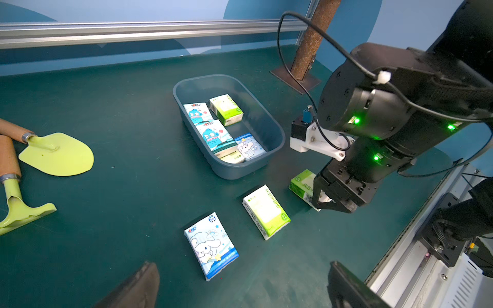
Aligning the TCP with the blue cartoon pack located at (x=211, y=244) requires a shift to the left.
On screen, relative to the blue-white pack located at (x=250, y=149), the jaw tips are lower.
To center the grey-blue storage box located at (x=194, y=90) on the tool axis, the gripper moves 11 cm to the left and 5 cm up.
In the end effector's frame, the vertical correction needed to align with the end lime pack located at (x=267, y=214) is 11 cm down.
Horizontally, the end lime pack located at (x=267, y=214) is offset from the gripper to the right.
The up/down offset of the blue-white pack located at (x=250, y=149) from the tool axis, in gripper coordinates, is 4 cm down.
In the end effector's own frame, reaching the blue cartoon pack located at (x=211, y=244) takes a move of 4 cm to the left, 11 cm down and 11 cm forward.
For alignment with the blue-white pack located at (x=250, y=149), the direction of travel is right.
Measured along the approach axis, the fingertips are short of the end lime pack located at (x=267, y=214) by 16 cm.
